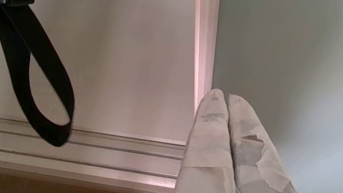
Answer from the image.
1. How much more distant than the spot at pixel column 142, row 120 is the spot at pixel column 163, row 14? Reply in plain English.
The front-to-back separation from the spot at pixel column 142, row 120 back to the spot at pixel column 163, row 14 is 4.7 in.
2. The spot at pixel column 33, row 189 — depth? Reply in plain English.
The camera's distance to the spot at pixel column 33, row 189 comes out to 24.4 in.
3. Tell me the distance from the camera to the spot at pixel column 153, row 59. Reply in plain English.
The camera's distance to the spot at pixel column 153, row 59 comes out to 26.5 in.
